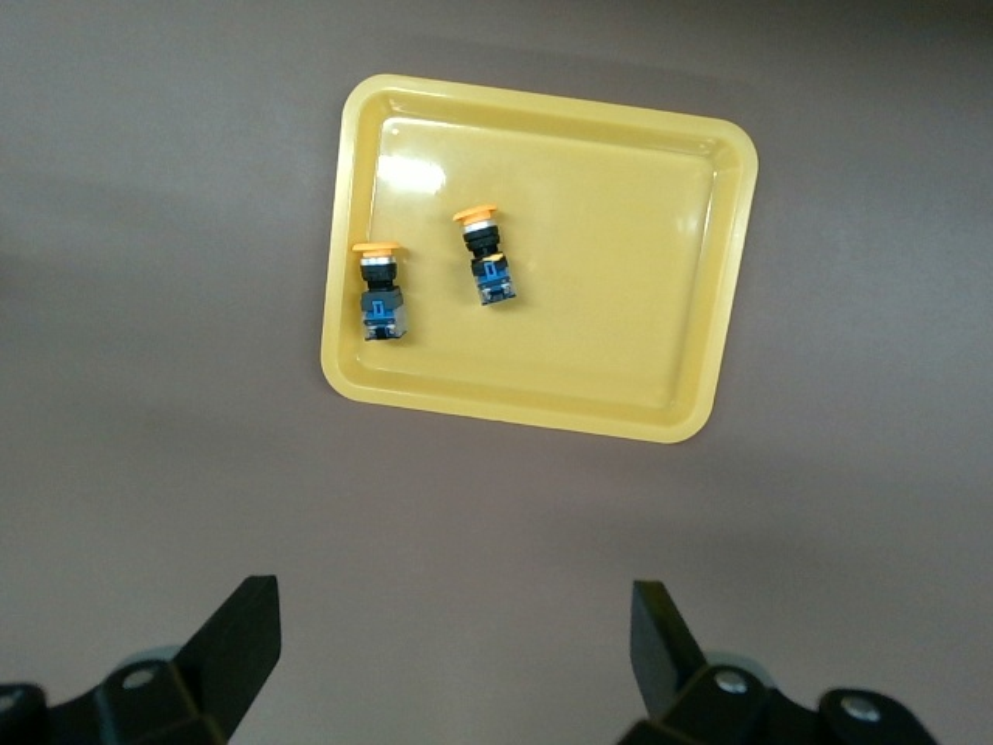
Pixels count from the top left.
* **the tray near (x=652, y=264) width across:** 0.338 m
